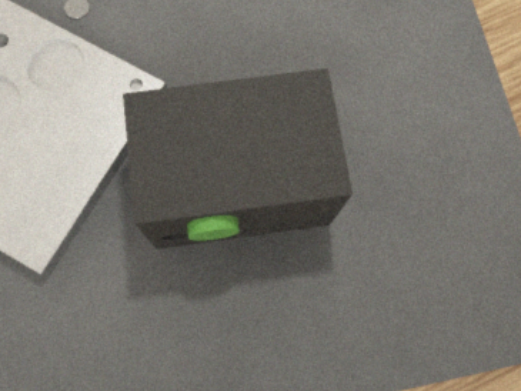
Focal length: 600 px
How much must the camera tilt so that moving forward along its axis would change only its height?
Approx. 14°

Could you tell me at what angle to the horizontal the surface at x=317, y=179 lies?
Approx. 0°

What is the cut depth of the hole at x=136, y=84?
Approx. 0.6cm

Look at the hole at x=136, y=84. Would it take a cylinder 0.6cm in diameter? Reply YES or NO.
YES

